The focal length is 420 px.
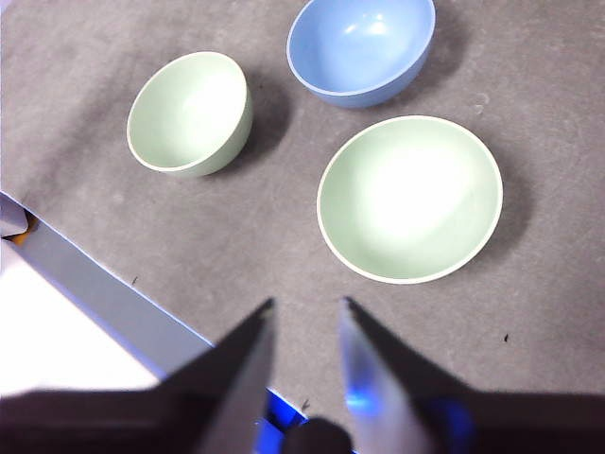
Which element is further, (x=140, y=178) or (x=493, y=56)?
(x=140, y=178)

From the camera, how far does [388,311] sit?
35.1 centimetres

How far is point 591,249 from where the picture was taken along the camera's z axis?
0.317m

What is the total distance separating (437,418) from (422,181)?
0.323m

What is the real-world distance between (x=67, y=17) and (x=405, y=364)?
0.747 meters

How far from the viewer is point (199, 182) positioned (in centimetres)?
45.8

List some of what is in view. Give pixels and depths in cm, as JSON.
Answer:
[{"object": "blue bowl", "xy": [361, 46], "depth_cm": 44.3}]

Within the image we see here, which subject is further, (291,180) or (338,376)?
(291,180)

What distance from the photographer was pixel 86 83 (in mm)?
569

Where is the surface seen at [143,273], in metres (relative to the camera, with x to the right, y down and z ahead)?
(-0.171, 0.049, 0.438)

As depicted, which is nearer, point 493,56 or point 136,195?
point 493,56

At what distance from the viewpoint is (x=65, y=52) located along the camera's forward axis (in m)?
0.607

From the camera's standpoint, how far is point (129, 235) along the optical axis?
46.1 centimetres

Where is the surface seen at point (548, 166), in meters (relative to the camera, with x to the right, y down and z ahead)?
(0.192, -0.047, 0.346)

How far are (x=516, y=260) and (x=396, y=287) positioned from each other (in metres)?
0.094

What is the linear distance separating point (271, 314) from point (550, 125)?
33.4 cm

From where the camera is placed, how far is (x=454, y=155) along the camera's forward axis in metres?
0.342

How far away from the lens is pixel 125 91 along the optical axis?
0.542m
